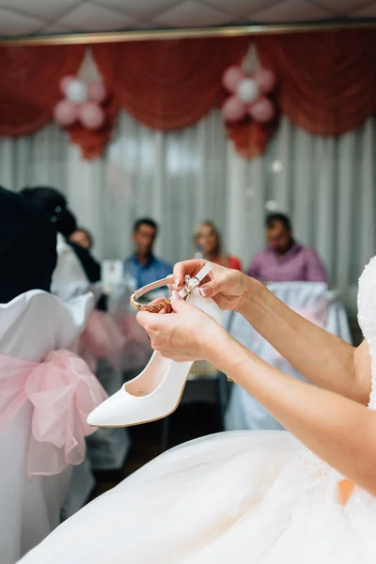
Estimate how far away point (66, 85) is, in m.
4.477
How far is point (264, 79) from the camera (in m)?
4.301
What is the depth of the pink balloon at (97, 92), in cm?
447.7
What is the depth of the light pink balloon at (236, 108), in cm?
437.1
